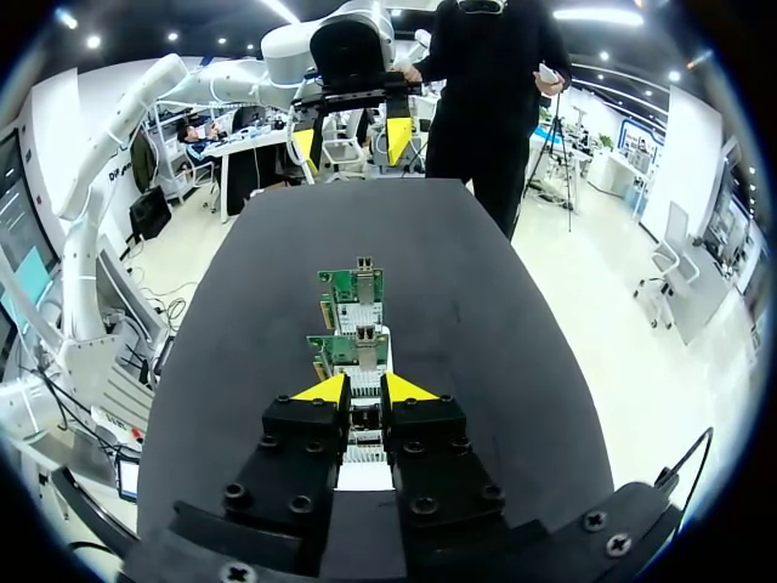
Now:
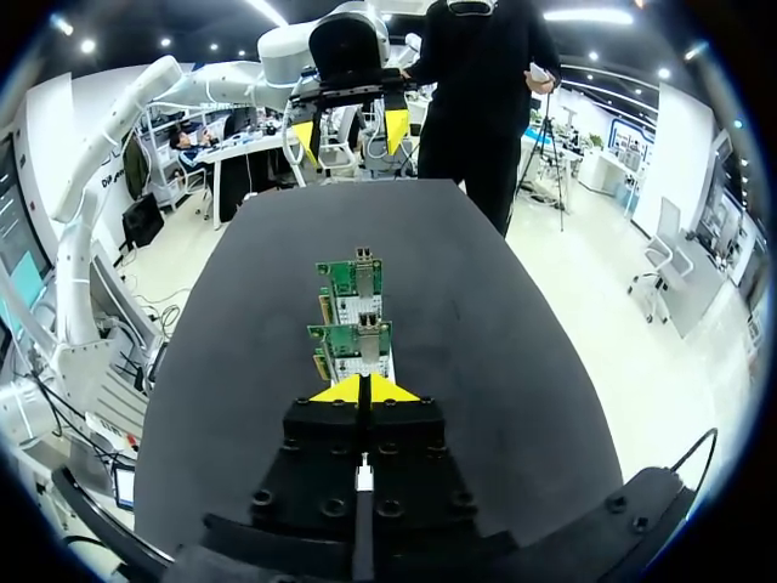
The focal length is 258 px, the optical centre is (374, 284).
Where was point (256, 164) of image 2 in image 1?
[265, 158]
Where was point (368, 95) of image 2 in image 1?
[371, 99]
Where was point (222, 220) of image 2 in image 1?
[230, 213]
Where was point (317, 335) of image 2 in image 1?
[316, 345]
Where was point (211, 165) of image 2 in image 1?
[219, 159]
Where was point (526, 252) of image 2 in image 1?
[533, 251]
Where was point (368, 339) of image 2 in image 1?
[365, 350]
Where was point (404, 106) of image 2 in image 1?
[407, 113]
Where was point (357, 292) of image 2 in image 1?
[358, 299]
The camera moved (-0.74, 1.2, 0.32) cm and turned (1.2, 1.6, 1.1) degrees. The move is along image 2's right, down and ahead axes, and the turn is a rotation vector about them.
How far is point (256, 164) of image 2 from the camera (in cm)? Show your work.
In image 1: (265, 158)
Lens distortion: too large to triangulate
Depth ≈ 202.9 cm
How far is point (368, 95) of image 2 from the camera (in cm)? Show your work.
In image 1: (371, 99)
Lens distortion: too large to triangulate
Depth ≈ 22.0 cm
